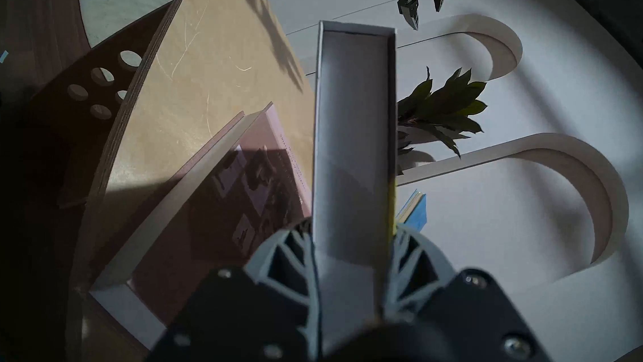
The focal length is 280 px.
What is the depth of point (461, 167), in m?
1.742
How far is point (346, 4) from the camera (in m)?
2.471
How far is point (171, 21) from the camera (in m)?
0.241
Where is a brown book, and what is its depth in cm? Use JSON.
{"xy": [247, 190], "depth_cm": 22.4}
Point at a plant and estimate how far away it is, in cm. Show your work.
Location: (445, 108)
Edges: (431, 134), (461, 75)
Span in the image = sqrt((461 - 431)^2 + (134 - 75)^2) = 66 px
Actual span: about 35.6 cm
Depth = focal length * actual span / span in the image = 280 * 35.6 / 66 = 151.0 cm
